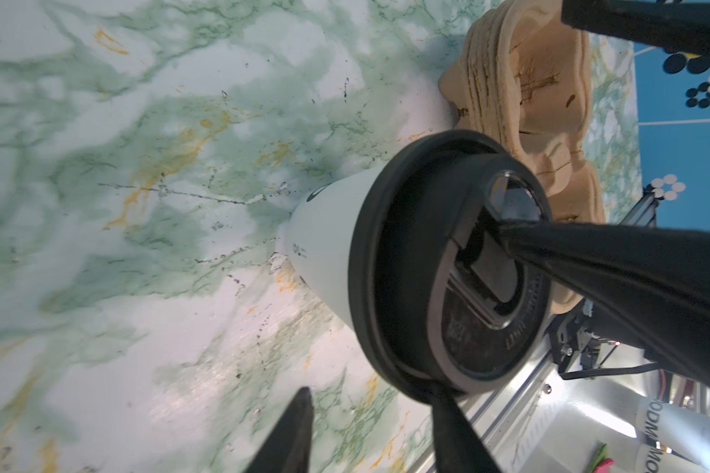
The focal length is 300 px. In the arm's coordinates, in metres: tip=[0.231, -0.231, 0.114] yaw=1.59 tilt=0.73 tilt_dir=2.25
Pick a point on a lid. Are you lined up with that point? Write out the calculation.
Lid: at (391, 260)
Where the gripper would land if lowered straight down: (266, 317)
Offset right in the image ≈ 0.005 m
Offset up in the image ≈ 0.043 m
Image right, in the arm's axes = (cos(yaw), sin(yaw)) = (cos(1.59), sin(1.59)) = (-0.019, 1.000)
Image up, in the arm's axes = (-sin(yaw), cos(yaw)) = (-1.000, -0.019)
Move = offset right × image right + offset up × image up = 0.005 × (-0.019, 1.000) + 0.043 × (-1.000, -0.019) = (-0.043, 0.004) m
Goal = tip + move = (0.231, -0.231) + (-0.043, 0.004) = (0.188, -0.227) m
Length of the move = √((-0.043)² + 0.004²) = 0.043 m
Lined up (within 0.02 m)? 0.043 ≥ 0.02, so no
